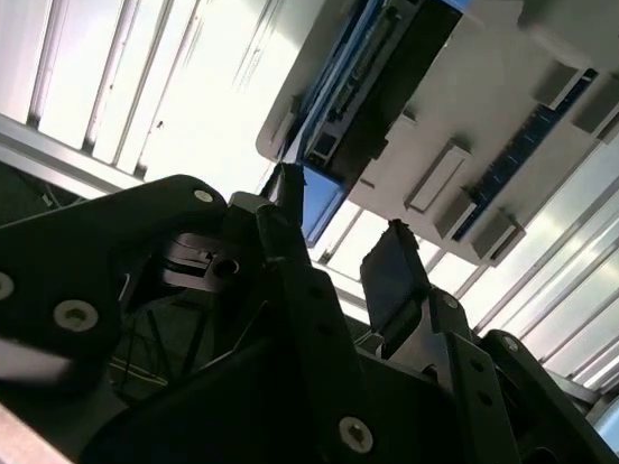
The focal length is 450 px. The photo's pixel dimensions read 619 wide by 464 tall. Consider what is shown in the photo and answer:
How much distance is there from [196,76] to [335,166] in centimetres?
18.0

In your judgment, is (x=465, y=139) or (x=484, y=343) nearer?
(x=484, y=343)

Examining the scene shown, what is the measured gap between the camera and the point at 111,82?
0.998 ft

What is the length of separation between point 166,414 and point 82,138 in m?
0.31

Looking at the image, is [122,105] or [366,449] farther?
[122,105]

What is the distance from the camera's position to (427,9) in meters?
0.14

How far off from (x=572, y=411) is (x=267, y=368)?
0.233 ft

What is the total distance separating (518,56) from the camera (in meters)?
0.28

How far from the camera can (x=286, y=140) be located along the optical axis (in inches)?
11.70

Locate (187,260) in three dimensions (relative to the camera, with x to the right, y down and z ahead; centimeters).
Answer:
(-2.8, 0.7, 10.1)

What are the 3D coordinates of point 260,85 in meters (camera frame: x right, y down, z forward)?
(-0.033, -0.099, 0.303)

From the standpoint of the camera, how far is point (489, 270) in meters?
0.37

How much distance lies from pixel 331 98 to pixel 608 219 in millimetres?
292

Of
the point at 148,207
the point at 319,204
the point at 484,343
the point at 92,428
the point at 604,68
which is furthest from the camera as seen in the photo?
the point at 604,68

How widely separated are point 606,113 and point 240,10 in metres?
0.24

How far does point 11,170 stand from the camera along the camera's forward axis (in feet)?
4.02

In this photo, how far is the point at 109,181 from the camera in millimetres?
338

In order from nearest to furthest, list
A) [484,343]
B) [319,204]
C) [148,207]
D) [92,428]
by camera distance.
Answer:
[92,428] → [148,207] → [484,343] → [319,204]

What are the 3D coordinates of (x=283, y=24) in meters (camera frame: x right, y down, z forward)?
(-0.017, -0.132, 0.285)

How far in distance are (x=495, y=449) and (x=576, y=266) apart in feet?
1.15

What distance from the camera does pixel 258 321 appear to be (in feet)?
0.31

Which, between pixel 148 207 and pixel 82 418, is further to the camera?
pixel 148 207

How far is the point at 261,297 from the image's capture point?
95 mm
